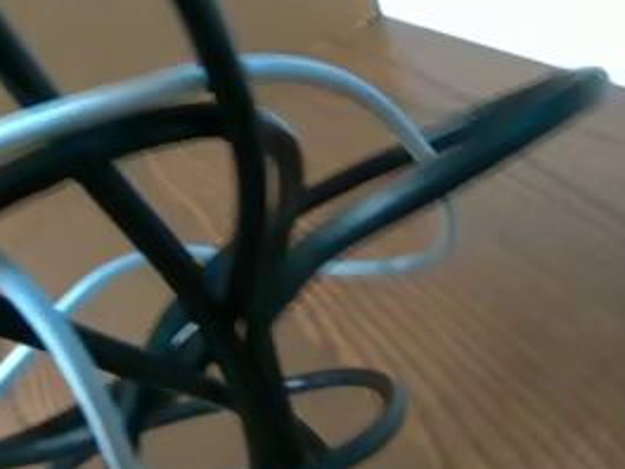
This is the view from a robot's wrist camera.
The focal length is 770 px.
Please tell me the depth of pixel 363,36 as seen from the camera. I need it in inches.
36.0 inches
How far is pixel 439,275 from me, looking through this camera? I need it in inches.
20.6 inches
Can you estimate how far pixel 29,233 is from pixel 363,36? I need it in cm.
43.7 centimeters
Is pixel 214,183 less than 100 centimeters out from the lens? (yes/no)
yes
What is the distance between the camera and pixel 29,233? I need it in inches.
30.3 inches
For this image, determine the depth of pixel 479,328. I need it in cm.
47.2 centimeters
